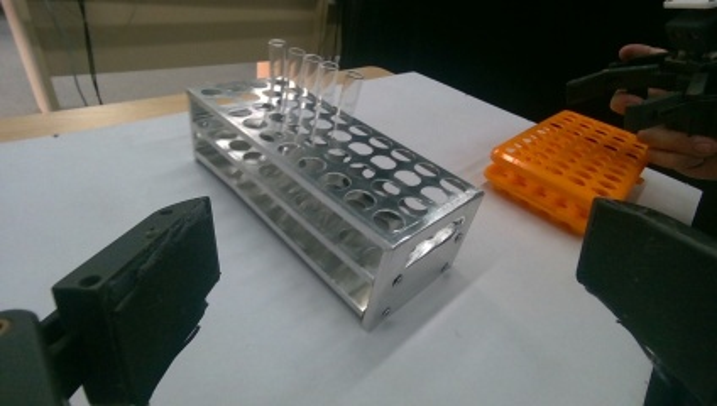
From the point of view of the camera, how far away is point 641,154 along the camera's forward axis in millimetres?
428

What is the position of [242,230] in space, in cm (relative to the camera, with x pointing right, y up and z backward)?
(-9.0, -2.3, -29.0)

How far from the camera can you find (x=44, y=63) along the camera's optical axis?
4.001 ft

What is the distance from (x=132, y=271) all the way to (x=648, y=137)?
46.4 cm

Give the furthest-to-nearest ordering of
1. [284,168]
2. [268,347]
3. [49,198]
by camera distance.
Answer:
[49,198], [284,168], [268,347]

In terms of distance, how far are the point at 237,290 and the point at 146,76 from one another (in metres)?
2.447

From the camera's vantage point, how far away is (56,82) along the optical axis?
50.68 inches

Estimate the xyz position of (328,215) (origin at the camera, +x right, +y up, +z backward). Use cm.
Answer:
(-1.8, -0.9, -24.1)

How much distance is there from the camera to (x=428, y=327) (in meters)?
0.244

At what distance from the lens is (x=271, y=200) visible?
299 millimetres

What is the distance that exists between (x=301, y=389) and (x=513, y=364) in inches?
5.27

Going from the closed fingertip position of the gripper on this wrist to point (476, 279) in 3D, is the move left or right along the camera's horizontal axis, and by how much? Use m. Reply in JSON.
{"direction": "right", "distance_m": 0.083}

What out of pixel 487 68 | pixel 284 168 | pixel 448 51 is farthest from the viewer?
pixel 448 51

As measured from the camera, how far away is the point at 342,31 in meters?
1.546

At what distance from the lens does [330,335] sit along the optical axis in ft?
0.745

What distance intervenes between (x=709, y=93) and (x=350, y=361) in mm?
379

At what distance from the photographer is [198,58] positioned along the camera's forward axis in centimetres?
155.4

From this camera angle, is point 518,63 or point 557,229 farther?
point 518,63

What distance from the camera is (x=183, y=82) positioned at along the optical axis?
2.227 metres

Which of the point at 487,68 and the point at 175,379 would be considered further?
the point at 487,68

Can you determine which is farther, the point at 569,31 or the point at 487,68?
the point at 487,68

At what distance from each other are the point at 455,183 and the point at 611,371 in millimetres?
160

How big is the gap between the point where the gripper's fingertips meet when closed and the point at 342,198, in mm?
110

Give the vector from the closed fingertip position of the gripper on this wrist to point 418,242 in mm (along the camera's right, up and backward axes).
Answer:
(26, -17, -102)

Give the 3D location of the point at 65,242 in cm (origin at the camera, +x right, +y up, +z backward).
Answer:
(-20.1, -2.8, -25.1)

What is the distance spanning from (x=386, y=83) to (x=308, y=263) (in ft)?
1.550

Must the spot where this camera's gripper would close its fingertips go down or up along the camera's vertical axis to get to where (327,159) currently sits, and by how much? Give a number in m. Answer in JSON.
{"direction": "up", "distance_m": 0.036}
